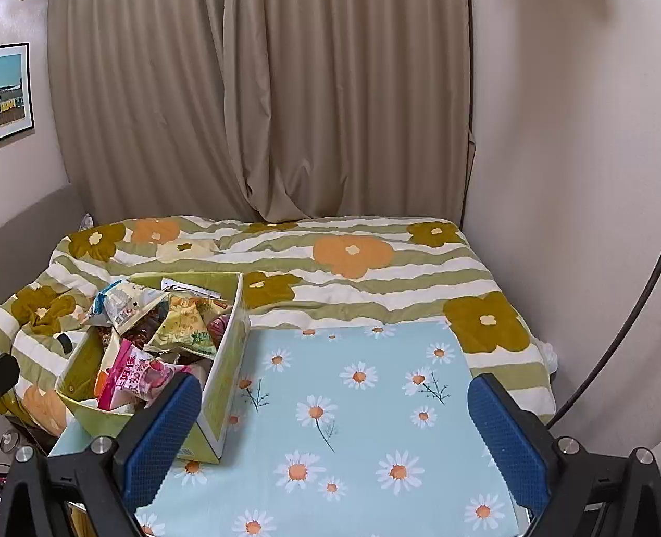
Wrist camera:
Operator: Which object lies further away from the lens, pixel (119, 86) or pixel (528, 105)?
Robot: Farther: pixel (119, 86)
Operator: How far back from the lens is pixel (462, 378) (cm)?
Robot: Pixel (462, 378) sits about 44.8cm away.
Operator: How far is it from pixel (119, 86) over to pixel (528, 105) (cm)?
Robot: Best guess: 168.1cm.
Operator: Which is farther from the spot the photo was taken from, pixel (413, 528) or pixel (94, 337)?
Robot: That's pixel (94, 337).
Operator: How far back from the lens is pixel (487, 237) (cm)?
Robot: Close to 121.9cm.
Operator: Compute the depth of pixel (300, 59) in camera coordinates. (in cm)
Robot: It's roughly 114.6cm from the lens.
